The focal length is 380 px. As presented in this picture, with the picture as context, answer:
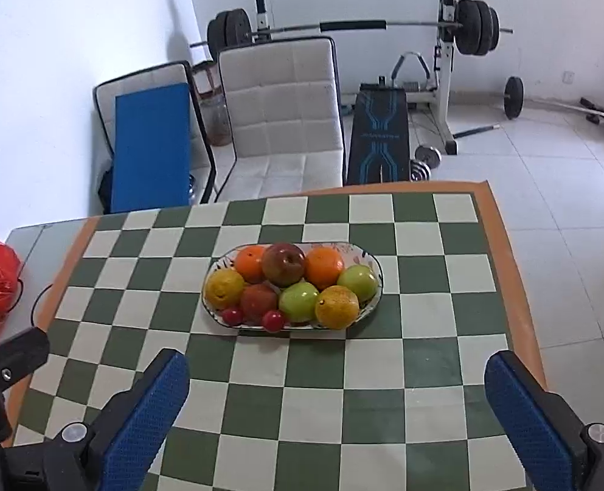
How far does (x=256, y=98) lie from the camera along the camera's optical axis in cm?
121.3

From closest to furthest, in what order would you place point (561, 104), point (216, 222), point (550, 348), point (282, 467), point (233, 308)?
1. point (282, 467)
2. point (233, 308)
3. point (216, 222)
4. point (550, 348)
5. point (561, 104)

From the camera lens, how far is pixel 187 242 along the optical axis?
68.5 cm

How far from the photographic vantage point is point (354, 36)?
78.31 inches

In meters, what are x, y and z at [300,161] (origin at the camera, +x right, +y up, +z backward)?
(-0.009, 0.294, -1.297)

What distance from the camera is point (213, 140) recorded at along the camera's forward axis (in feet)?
7.387

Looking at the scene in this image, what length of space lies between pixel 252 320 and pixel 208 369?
0.098 m

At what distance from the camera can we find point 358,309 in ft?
1.557

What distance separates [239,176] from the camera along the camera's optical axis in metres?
1.288

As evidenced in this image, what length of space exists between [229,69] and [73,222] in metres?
0.704

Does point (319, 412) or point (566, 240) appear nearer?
point (319, 412)

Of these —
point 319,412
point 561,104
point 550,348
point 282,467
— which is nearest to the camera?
point 282,467

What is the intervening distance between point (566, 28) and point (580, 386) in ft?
7.163

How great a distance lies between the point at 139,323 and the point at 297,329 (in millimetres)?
277

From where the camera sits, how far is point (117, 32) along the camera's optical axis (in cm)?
125.6

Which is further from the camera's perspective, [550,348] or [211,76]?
[211,76]

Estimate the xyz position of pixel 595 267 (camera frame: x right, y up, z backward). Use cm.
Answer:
(128.9, -9.7, -128.4)

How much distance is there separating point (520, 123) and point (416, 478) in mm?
2384

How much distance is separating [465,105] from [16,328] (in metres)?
2.621

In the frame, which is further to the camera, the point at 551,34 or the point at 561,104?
the point at 561,104

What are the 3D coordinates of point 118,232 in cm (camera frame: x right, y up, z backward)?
(-39.3, 2.7, -73.6)

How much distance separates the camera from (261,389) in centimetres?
48.1

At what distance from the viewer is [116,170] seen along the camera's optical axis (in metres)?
1.179
